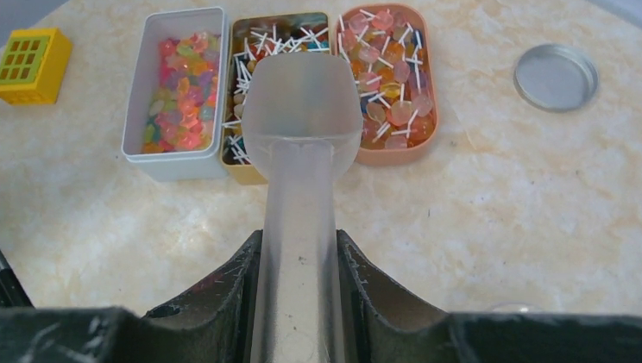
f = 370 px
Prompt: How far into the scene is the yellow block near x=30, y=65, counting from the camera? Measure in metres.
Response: The range from the camera to the yellow block near x=30, y=65 is 0.456 m.

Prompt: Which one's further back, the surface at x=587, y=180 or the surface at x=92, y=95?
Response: For the surface at x=587, y=180 versus the surface at x=92, y=95, the deeper object is the surface at x=92, y=95.

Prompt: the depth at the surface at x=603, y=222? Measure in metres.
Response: Seen from the camera, the surface at x=603, y=222 lies at a depth of 0.367 m.

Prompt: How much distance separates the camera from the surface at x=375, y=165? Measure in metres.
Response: The distance from the camera to the surface at x=375, y=165 comes out to 0.406 m.

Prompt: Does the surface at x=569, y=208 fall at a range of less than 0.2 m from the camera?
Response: No.

